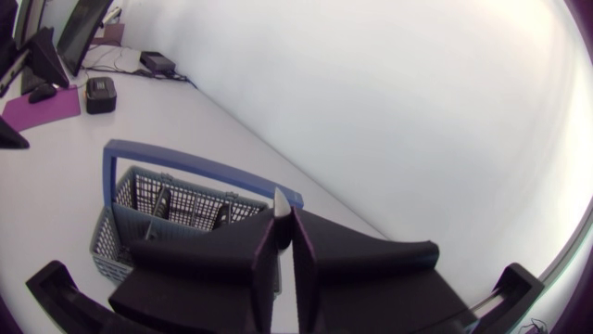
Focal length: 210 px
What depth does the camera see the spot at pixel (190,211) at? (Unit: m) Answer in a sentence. Seen from the camera, the spot at pixel (190,211) lies at a depth of 0.283 meters.
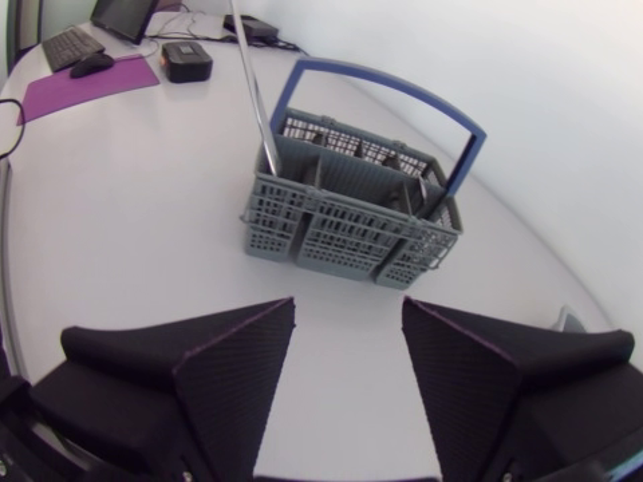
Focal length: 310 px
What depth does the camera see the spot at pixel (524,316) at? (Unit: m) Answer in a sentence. Seen from the camera, the spot at pixel (524,316) lies at a depth of 0.408 meters.
